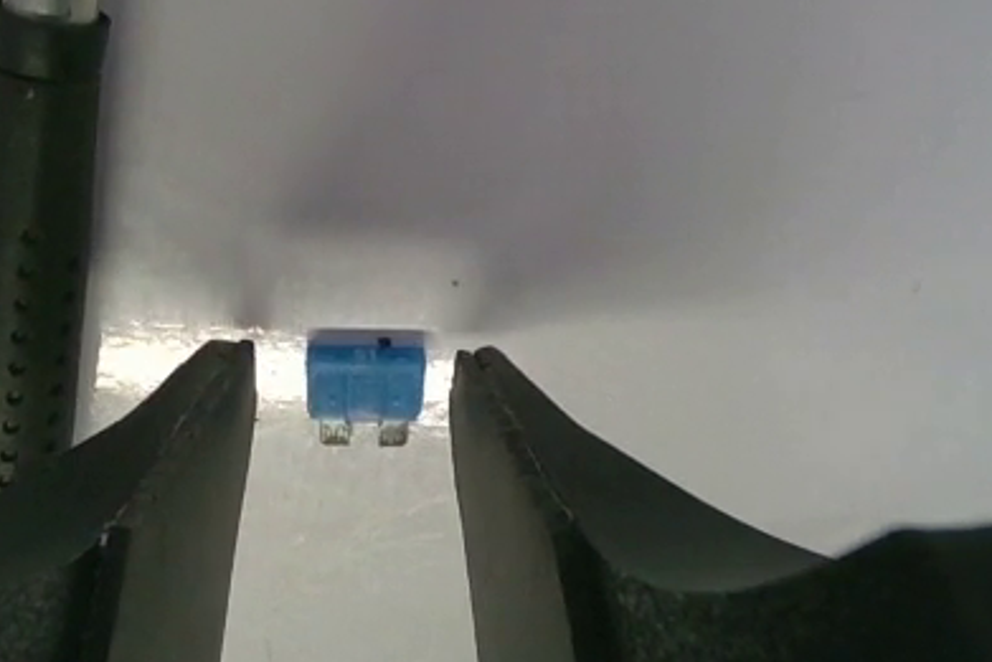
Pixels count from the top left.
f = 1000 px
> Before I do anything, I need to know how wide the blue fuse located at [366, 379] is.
The estimated width of the blue fuse located at [366, 379] is 18 mm.
